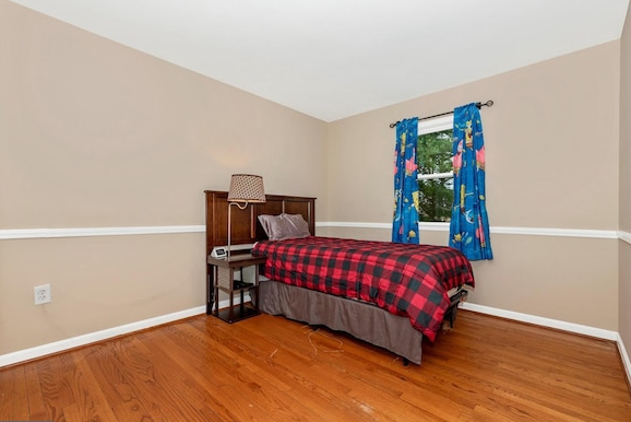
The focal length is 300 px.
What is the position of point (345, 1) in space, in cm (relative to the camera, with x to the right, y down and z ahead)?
(21, -142, 201)

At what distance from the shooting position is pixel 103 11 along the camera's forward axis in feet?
7.19

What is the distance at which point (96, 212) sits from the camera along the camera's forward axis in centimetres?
244

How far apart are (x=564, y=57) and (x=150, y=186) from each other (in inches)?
153

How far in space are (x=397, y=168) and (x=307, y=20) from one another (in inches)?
77.7

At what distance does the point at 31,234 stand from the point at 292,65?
2472 mm

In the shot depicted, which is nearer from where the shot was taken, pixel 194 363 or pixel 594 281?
pixel 194 363

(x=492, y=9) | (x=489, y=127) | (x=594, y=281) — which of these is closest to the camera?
(x=492, y=9)

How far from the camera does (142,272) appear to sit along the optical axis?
2680 mm

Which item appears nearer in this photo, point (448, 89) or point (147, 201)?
point (147, 201)

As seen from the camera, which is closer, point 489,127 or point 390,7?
point 390,7

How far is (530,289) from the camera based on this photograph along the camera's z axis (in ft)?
8.90

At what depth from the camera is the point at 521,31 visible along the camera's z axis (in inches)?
88.7

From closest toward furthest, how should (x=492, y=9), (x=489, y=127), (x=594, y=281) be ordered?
(x=492, y=9), (x=594, y=281), (x=489, y=127)

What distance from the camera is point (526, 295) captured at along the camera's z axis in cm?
273

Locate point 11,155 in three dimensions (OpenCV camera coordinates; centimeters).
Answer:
(-205, -37, 209)

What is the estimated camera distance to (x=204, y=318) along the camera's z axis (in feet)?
9.57

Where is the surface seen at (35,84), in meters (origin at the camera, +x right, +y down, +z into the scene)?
(-1.97, -0.89, 2.18)

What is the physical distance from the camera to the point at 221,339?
242 cm

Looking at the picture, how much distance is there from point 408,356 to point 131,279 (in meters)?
2.34

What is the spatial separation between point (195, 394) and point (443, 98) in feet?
11.6

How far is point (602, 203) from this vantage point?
2372 mm

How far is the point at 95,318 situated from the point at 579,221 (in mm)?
4093
